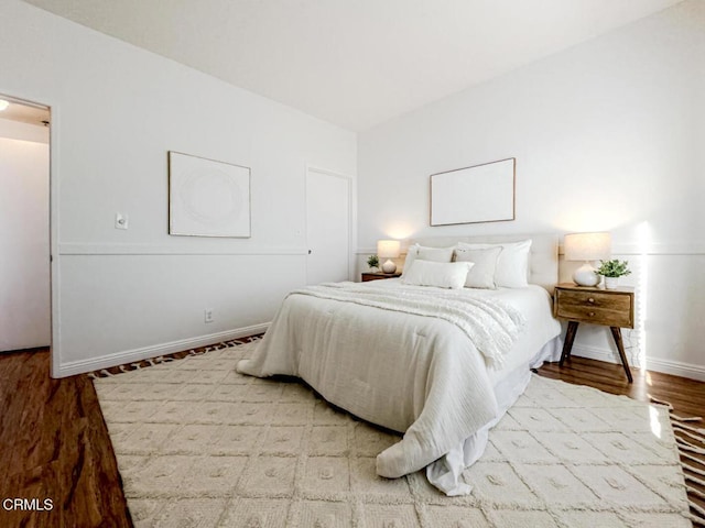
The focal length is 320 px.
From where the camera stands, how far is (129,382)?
2.29 meters

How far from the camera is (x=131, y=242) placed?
8.97 feet

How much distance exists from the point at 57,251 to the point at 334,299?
7.06 feet

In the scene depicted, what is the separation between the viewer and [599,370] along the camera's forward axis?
8.28 ft

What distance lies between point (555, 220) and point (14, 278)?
5330 millimetres

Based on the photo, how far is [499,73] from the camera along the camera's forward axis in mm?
3232

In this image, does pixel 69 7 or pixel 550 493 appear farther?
pixel 69 7

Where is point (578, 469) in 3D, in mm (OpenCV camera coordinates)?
(973, 883, 1354)

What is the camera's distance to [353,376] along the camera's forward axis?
1.75 metres

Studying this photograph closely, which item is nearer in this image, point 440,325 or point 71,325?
point 440,325

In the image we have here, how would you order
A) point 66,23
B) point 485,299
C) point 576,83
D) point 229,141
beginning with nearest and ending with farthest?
point 485,299
point 66,23
point 576,83
point 229,141

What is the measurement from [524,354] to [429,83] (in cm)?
290

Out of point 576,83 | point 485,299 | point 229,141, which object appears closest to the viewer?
point 485,299

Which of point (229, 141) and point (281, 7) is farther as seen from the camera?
point (229, 141)

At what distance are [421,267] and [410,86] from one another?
2.06 m

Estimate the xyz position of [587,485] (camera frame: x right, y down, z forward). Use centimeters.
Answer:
(94, 89, 126)

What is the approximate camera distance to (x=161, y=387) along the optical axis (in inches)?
86.4

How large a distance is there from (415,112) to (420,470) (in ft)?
13.0

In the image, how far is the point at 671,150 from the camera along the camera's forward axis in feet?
7.91

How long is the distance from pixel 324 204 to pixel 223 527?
12.6 feet

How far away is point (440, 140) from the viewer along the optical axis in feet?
12.6

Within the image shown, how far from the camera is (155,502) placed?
3.89 feet

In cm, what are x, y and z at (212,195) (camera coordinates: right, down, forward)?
(-144, -71, 323)
